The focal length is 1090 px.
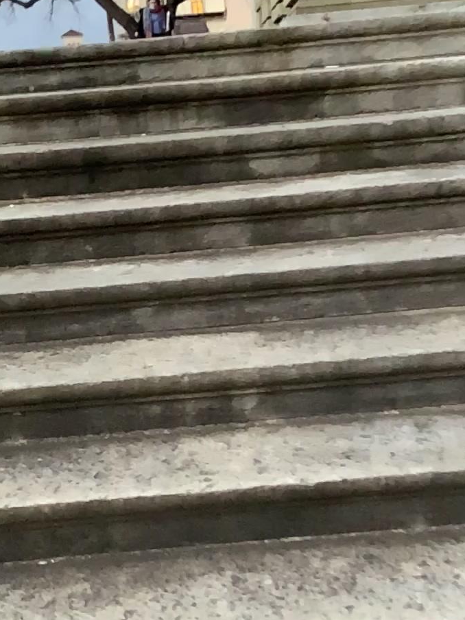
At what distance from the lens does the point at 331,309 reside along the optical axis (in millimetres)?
2544

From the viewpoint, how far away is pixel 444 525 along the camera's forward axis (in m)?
2.07

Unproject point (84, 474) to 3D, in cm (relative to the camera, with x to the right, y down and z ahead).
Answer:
(-29, 32, 213)

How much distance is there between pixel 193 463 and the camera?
7.04 ft

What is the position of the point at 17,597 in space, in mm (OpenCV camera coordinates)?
(-388, 519, 1943)

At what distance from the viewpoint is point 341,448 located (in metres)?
2.16

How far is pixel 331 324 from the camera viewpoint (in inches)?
96.9

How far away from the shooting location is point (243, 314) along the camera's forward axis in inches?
101

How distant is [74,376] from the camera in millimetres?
2406

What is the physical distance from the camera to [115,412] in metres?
2.39

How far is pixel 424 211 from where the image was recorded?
2890 millimetres
